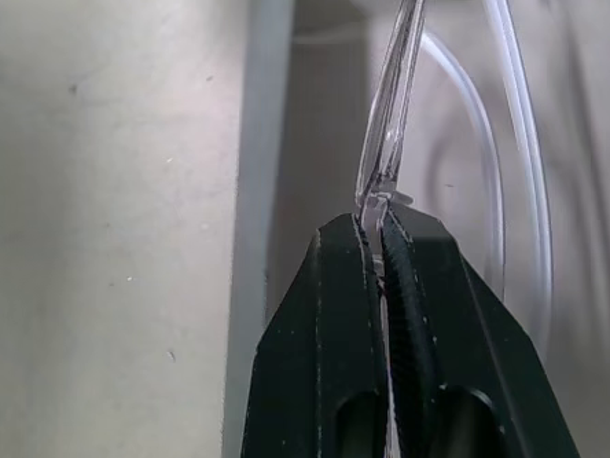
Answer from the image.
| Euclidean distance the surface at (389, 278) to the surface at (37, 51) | 21 centimetres. |
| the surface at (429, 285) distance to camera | 7 centimetres. |
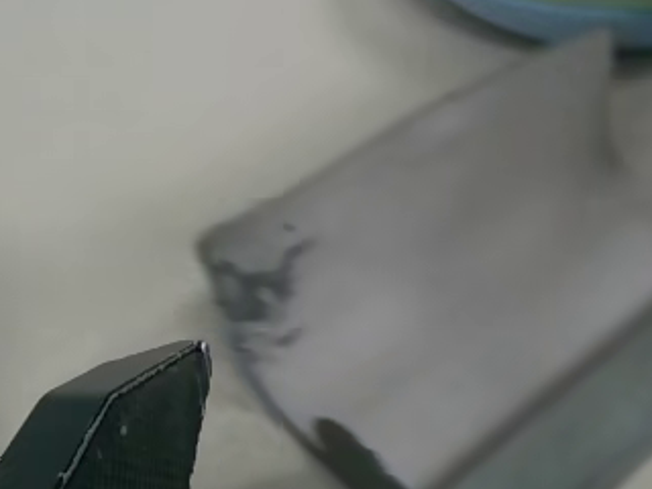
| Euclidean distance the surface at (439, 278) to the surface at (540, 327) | 4 centimetres. |
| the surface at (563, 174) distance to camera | 27 centimetres. |
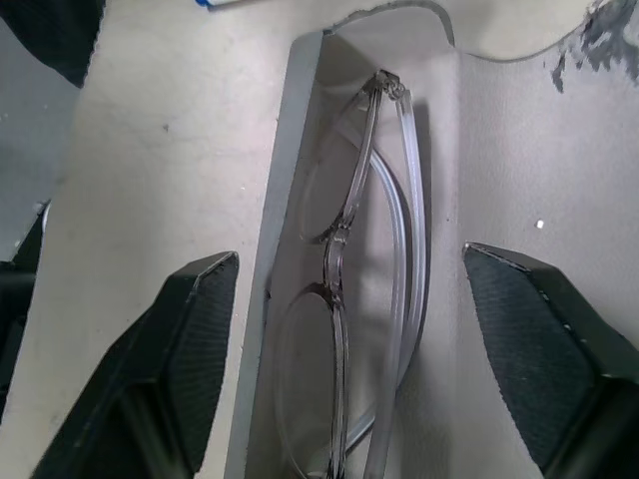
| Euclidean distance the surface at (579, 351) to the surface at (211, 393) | 7 centimetres. |
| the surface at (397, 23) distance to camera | 13 centimetres. |
